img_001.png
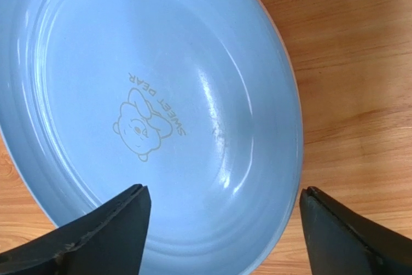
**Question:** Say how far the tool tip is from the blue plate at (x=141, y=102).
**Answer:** 78 millimeters in a straight line.

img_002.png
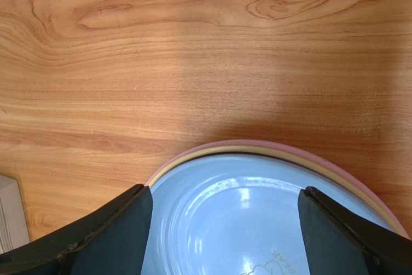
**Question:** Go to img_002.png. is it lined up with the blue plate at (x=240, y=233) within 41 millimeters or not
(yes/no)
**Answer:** no

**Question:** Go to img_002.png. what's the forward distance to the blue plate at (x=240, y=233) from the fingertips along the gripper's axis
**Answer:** Close to 25 millimeters.

